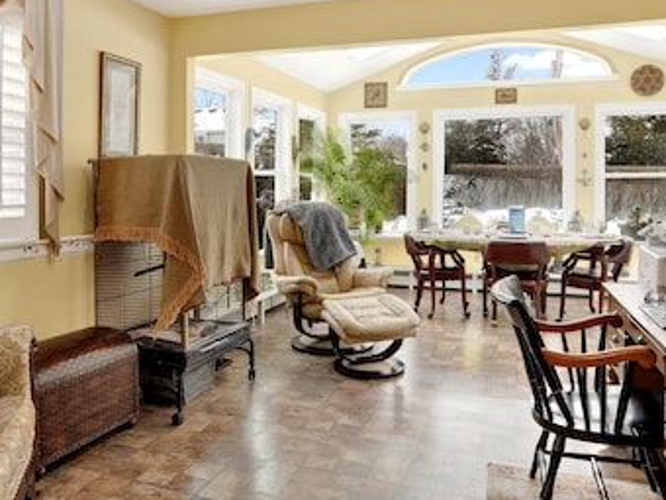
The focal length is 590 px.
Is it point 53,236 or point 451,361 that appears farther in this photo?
point 451,361

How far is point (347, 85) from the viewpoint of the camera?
7834 mm

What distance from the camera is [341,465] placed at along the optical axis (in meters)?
2.93

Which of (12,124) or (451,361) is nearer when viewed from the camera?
(12,124)

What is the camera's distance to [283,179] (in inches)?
267

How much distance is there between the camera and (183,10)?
4.26m

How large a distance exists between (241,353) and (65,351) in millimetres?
1844

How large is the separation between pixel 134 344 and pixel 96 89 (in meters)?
1.68

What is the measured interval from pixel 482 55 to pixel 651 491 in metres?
5.73

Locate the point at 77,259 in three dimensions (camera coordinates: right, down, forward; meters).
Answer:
(-1.62, 0.05, 3.68)

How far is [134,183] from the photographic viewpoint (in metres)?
3.44

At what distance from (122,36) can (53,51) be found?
83cm

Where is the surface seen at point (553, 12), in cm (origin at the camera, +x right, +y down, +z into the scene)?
(140, -152, 370)

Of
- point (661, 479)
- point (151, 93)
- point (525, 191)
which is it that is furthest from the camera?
point (525, 191)

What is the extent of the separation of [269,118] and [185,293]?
148 inches

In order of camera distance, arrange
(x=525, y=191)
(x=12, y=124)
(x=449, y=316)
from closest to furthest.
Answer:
(x=12, y=124), (x=449, y=316), (x=525, y=191)

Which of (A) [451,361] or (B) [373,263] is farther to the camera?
(B) [373,263]

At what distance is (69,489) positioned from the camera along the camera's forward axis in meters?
2.64

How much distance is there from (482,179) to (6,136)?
19.1 feet

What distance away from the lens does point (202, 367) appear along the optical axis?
374cm

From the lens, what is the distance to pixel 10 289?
126 inches

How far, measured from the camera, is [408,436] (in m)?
3.27

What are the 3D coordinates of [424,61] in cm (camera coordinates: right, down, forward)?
(117, -245, 750)
